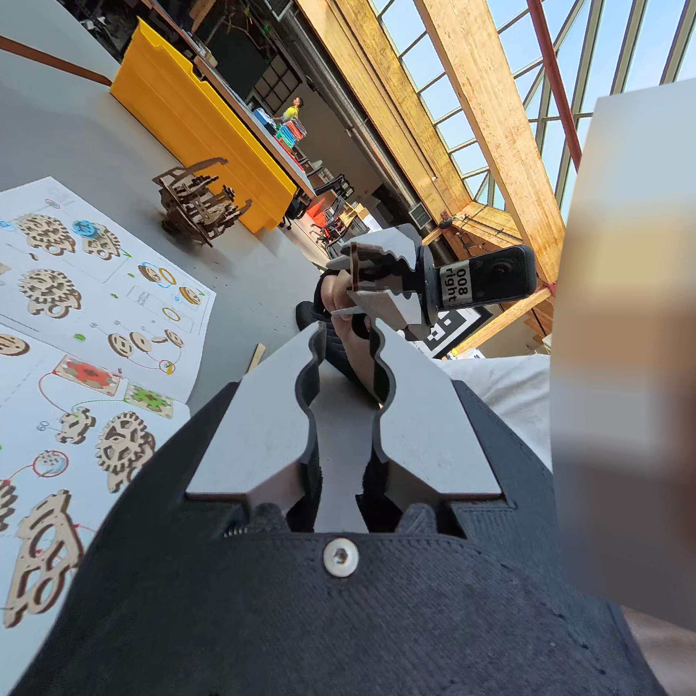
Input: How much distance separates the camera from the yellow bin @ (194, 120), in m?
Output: 0.458
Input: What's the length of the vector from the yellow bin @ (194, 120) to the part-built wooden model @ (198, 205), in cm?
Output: 26.3
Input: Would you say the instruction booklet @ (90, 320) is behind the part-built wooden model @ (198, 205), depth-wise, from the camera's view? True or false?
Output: False.
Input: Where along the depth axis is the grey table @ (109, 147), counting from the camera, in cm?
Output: 33.4
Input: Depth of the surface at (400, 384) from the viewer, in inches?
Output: 3.7
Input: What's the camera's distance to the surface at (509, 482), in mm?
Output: 65
